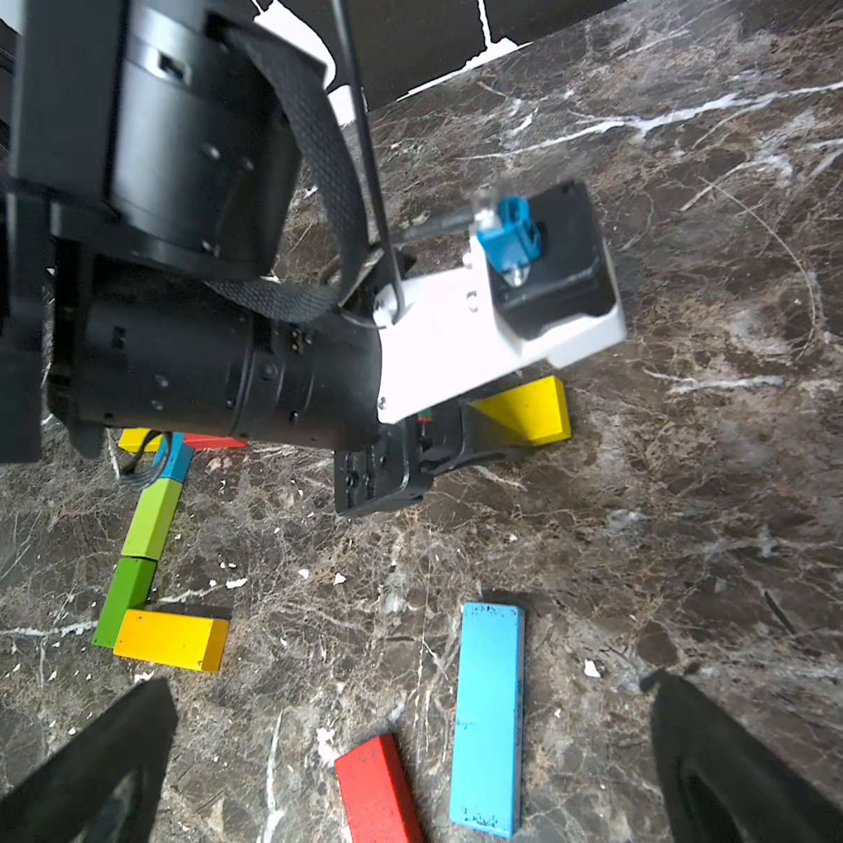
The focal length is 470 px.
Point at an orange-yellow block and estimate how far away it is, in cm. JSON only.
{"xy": [169, 639], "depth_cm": 31.8}
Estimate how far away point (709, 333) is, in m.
0.253
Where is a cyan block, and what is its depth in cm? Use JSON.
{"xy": [487, 719], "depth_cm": 21.6}
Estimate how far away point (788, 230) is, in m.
0.256
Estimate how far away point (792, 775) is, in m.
0.067
